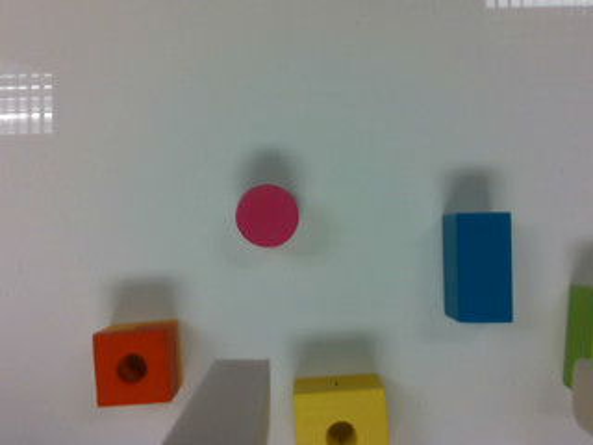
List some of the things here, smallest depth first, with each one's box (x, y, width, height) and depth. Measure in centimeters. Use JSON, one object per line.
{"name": "yellow block", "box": [293, 375, 96, 70], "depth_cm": 30.5}
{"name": "blue rectangular block", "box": [443, 213, 70, 110], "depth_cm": 30.7}
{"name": "orange block", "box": [93, 321, 89, 85], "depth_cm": 32.4}

